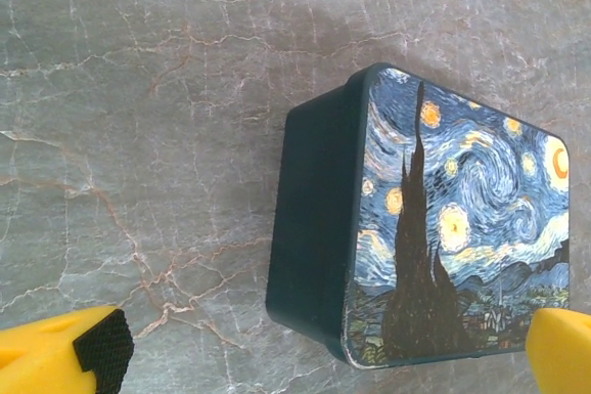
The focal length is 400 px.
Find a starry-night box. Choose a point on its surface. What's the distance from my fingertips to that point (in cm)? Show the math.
Where the fingertips would meet: pixel (327, 327), depth ≈ 9.4 cm
Starry-night box: pixel (421, 230), depth ≈ 17.9 cm
Ahead = object depth − fingertip depth = 17.9 − 9.4 = 8.5 cm
Right of the fingertips ≈ 4.3 cm
Down from the fingertips ≈ -1.1 cm
Distance = √(ahead² + right² + down²) = √(8.5² + 4.3² + (-1.1)²) = 9.6 cm
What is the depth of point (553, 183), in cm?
24.5
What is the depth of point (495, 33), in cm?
35.7
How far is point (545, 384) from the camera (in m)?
0.088
